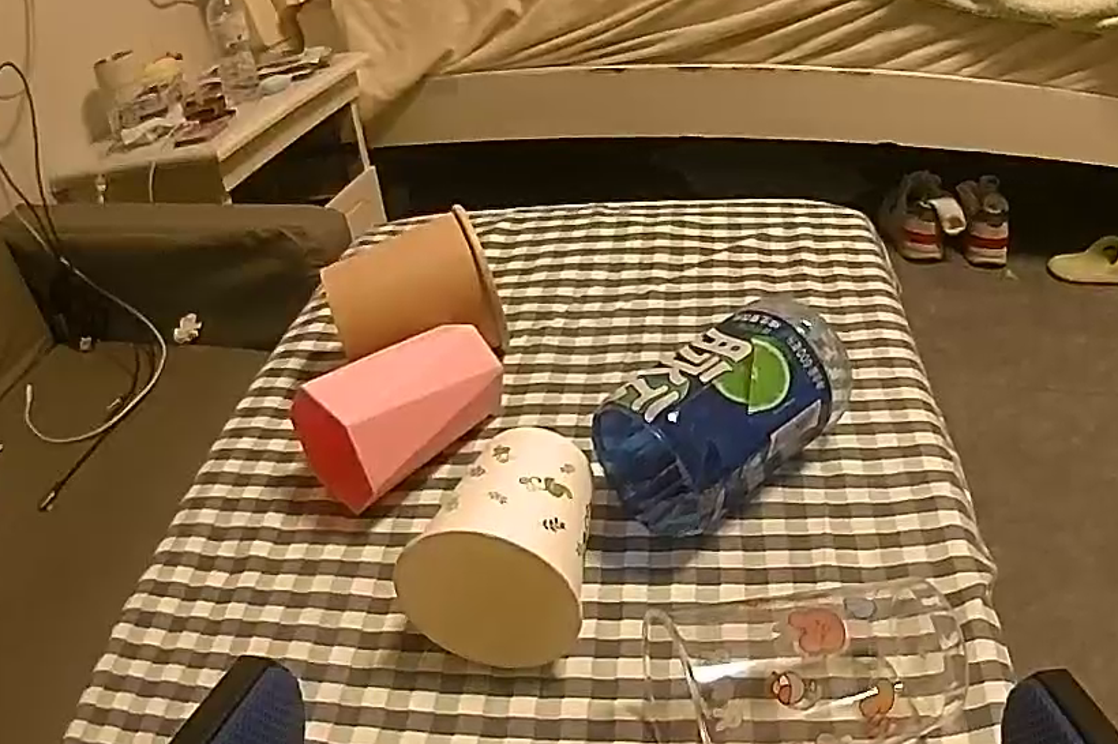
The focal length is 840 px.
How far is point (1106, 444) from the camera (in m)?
1.142
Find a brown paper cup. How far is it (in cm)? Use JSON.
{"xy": [426, 275], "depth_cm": 42.8}
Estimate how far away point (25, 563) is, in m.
0.636
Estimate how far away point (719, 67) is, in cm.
137.0
